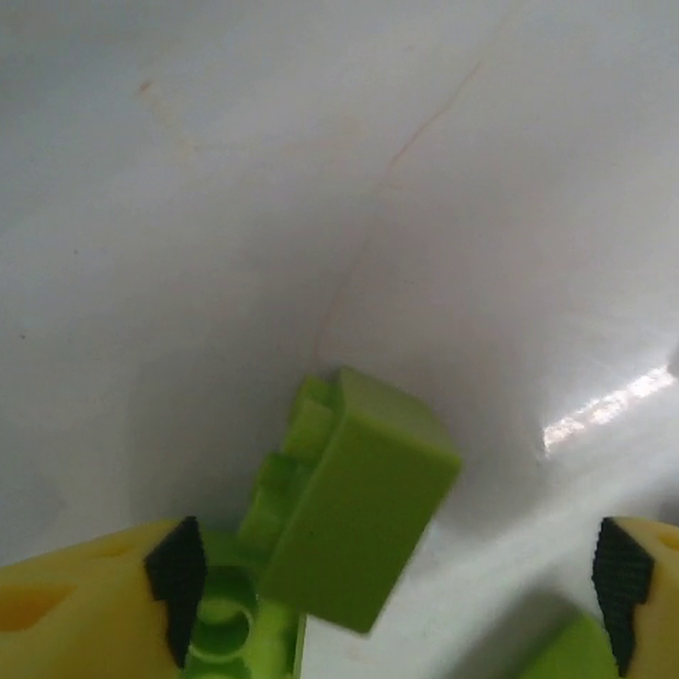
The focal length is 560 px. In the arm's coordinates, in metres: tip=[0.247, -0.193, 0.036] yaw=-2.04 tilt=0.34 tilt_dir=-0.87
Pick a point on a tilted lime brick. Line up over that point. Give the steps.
Tilted lime brick: at (360, 511)
Spot straight below the gripper: (396, 545)
Offset right in the image ≈ -0.006 m
Offset up in the image ≈ 0.012 m
Image right, in the arm's axes = (cos(yaw), sin(yaw)) = (cos(-2.04), sin(-2.04)) = (-0.452, -0.892)
Image up, in the arm's axes = (-sin(yaw), cos(yaw)) = (0.892, -0.452)
Move = offset right × image right + offset up × image up = -0.006 × (-0.452, -0.892) + 0.012 × (0.892, -0.452) = (0.013, 0.000) m
Target = tip + move = (0.247, -0.193) + (0.013, 0.000) = (0.260, -0.193) m
Length of the move = √(0.013² + 0.000²) = 0.013 m
Already lined up (within 0.02 m)? 0.013 < 0.02, so yes
